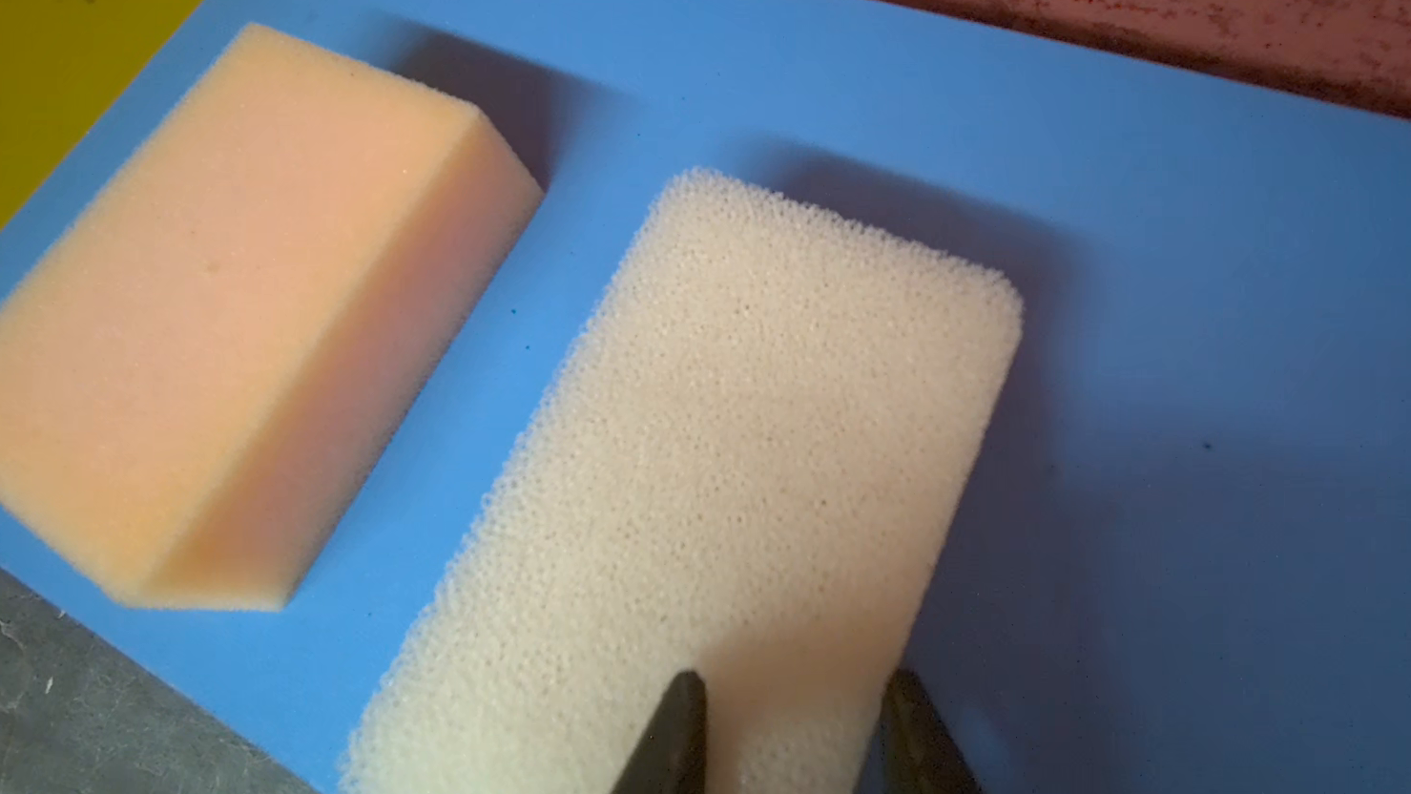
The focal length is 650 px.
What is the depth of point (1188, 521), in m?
0.117
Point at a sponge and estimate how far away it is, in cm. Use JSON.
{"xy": [715, 518], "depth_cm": 9.9}
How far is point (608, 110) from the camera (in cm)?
16.8
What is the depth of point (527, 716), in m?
0.093
